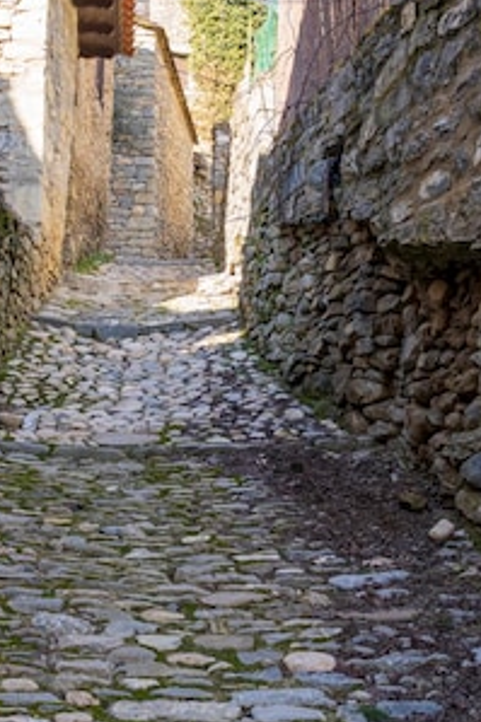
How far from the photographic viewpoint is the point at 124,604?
3.95 meters

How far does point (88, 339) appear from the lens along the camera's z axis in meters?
9.05

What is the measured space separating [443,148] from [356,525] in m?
1.82

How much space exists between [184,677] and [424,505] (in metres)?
1.80

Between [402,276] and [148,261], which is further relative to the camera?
[148,261]

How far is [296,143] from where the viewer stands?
7.76 metres

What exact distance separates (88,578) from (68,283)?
7.36 m

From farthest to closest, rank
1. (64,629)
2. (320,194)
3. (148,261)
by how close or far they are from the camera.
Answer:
(148,261), (320,194), (64,629)

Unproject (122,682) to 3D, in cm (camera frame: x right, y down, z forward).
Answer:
(-40, 108, 332)

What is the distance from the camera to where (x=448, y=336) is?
16.2 ft

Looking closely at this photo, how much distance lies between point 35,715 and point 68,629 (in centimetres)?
66

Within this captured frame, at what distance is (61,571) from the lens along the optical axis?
4.24 m

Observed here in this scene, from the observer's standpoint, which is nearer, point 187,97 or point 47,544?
point 47,544

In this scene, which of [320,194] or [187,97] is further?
[187,97]

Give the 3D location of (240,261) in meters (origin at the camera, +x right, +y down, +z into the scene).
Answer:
(-0.01, -1.06, 10.74)

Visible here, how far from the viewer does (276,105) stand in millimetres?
8927

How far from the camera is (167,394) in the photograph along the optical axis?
7.49m

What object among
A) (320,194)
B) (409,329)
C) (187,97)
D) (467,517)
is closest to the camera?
(467,517)

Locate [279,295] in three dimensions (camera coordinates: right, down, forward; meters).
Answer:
(0.30, -0.51, 7.96)

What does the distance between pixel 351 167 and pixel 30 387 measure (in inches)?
110

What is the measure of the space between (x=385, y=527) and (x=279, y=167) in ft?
14.0

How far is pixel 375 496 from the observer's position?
5077 mm

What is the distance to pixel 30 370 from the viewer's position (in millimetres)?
7599
